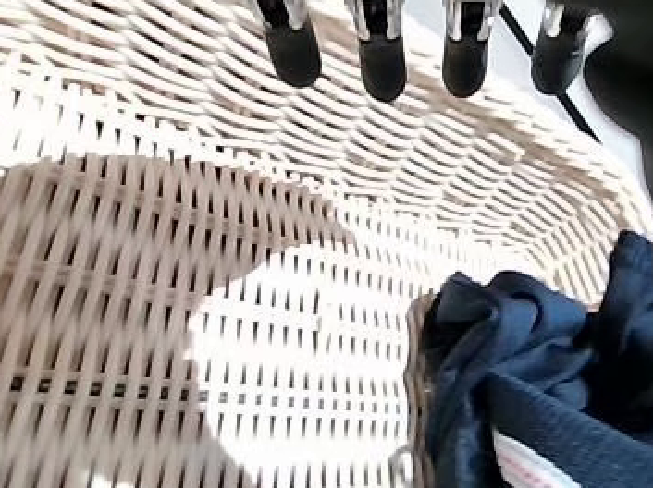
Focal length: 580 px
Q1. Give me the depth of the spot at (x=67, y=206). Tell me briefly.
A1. Its depth is about 16.2 centimeters.

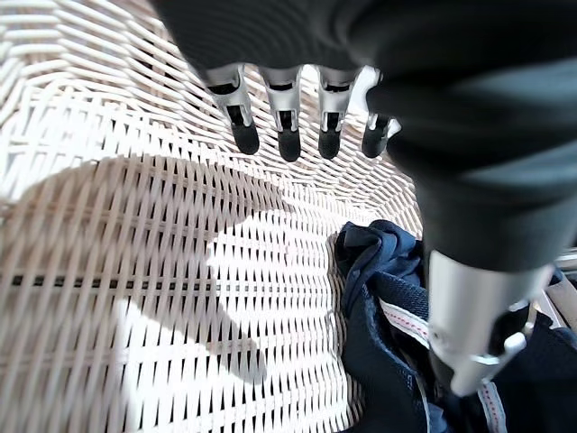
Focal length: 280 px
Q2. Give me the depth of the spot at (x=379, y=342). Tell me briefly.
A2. Its depth is about 15.1 centimeters.

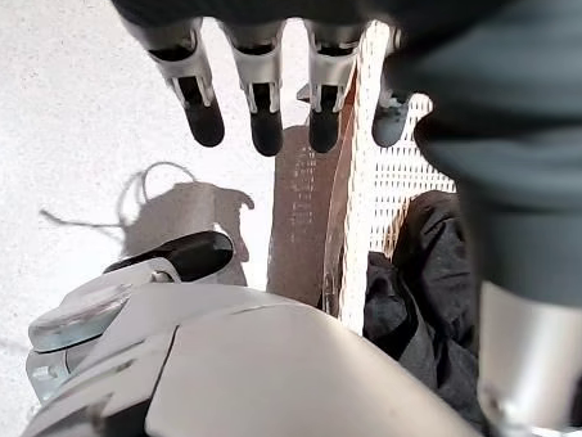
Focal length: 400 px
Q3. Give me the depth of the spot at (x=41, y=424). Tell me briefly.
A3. Its depth is about 7.1 centimeters.

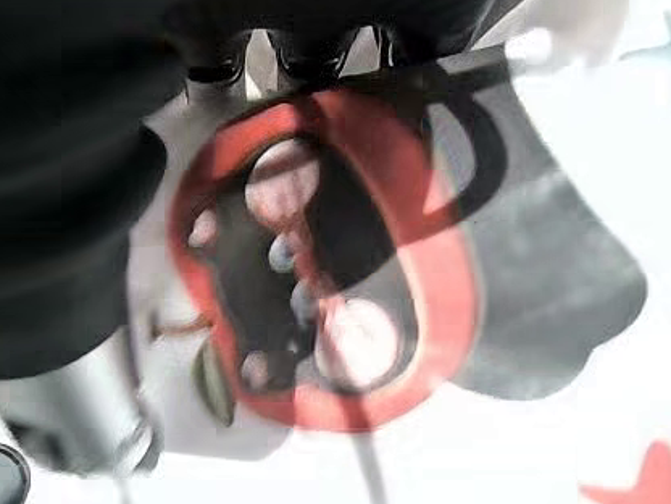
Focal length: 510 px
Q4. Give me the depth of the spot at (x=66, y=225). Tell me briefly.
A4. Its depth is about 5.9 centimeters.

